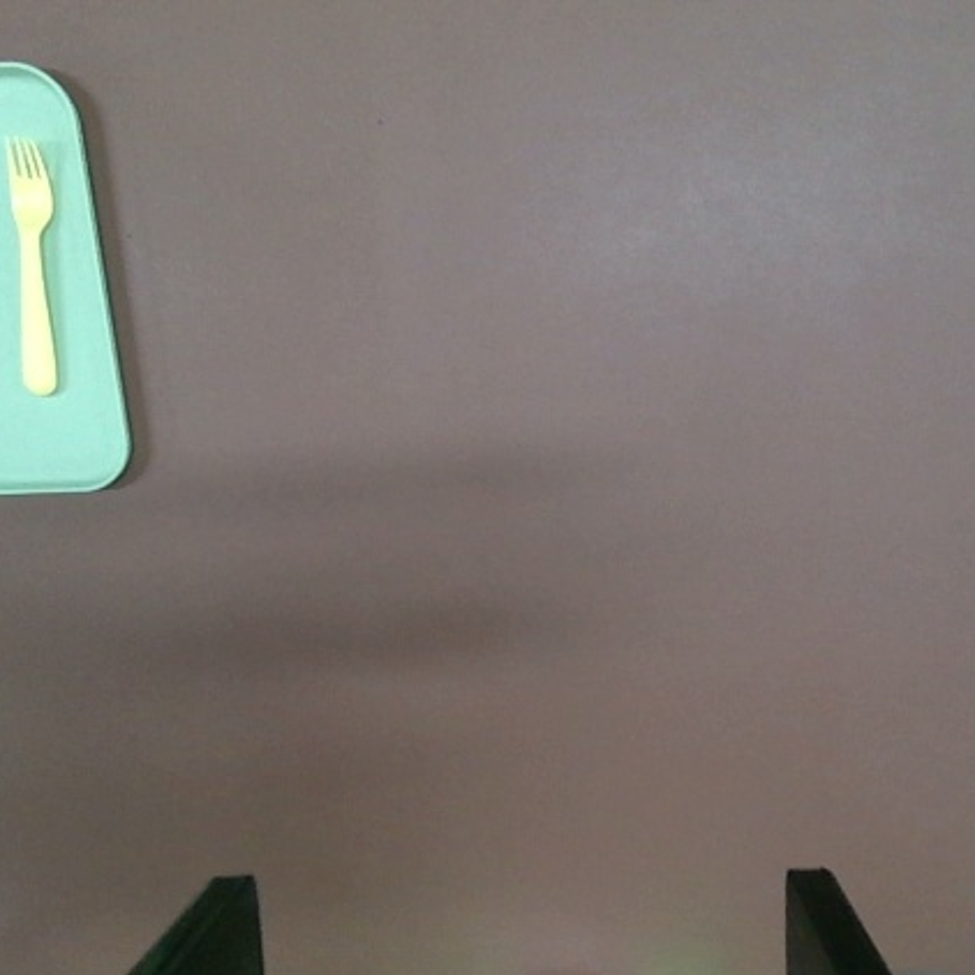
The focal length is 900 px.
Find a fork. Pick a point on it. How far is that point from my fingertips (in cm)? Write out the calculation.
Where the fingertips would meet: at (524, 883), depth ≈ 16.4 cm
Fork: at (31, 190), depth ≈ 56.2 cm
Forward = object depth - fingertip depth = 56.2 - 16.4 = 39.8 cm
Right of the fingertips ≈ -34.0 cm
Down from the fingertips ≈ -29.3 cm
Total distance = √(forward² + right² + down²) = √(39.8² + (-34.0)² + (-29.3)²) = 60.0 cm
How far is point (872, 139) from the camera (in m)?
0.554
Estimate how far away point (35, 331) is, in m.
0.584
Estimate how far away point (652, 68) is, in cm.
54.5
